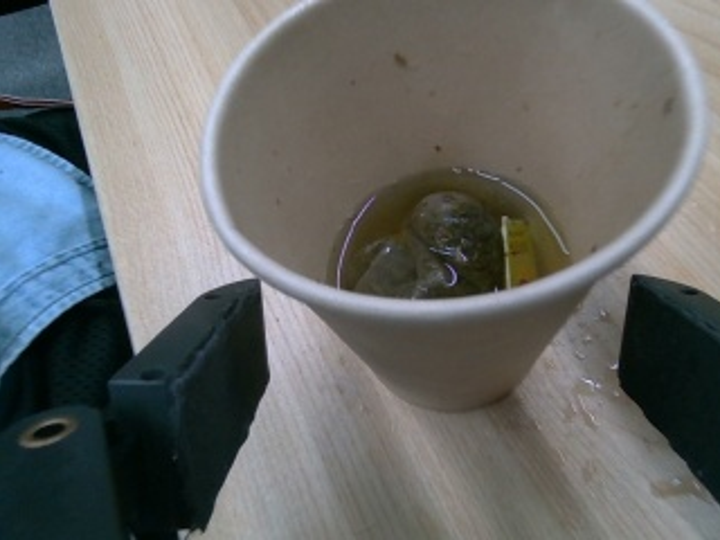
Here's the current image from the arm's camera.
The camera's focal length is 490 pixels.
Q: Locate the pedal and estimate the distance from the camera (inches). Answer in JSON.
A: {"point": null, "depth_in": null}
Q: the depth at the beige paper cup at pixel 455,203 (inches)? Answer in JSON.
A: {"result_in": 4.8}
Q: From the camera, how far is point 284,241 (inches)? Answer in JSON.
A: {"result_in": 3.8}
Q: how far apart point 536,471 and point 336,181
[inches] Answer in JSON.
A: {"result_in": 3.4}
